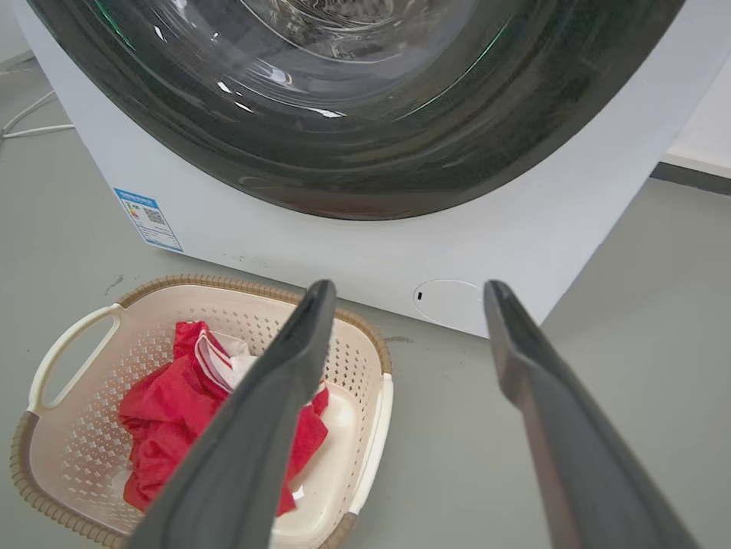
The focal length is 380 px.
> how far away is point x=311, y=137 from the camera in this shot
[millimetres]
352 millimetres.
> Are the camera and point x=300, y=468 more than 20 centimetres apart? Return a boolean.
True
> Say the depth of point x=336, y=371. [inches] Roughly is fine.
19 inches.
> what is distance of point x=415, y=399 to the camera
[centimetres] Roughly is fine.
51 centimetres.
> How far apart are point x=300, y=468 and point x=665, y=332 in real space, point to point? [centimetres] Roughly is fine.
60 centimetres.
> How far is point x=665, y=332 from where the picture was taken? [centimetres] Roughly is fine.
57 centimetres.
